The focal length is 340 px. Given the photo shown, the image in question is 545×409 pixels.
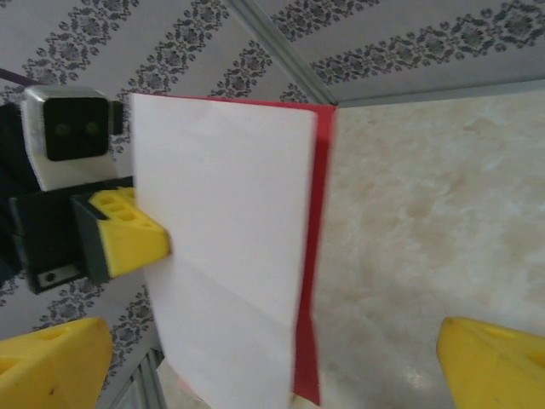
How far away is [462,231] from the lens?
0.397 metres

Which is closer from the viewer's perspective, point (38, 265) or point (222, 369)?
point (222, 369)

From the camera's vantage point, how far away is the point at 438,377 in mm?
329

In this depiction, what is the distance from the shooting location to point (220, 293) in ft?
0.541

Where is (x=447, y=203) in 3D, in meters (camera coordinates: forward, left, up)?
(0.433, -0.227, 0.006)

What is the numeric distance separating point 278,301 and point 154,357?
0.727 meters

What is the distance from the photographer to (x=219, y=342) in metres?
0.175

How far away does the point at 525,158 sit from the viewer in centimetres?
39.2

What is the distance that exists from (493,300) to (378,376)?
0.145 meters

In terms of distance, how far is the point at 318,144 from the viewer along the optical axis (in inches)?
4.39

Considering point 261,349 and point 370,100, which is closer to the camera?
point 261,349

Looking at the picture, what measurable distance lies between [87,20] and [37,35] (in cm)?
8.5

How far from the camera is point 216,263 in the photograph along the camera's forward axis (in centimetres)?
16.2

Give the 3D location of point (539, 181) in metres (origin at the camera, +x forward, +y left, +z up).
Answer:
(0.365, -0.294, 0.029)

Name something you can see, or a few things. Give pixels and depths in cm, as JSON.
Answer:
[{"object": "letter", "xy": [223, 256], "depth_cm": 15.6}]

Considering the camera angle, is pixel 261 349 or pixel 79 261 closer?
pixel 261 349

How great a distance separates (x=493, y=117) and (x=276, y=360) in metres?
0.474

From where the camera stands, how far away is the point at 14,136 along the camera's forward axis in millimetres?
250
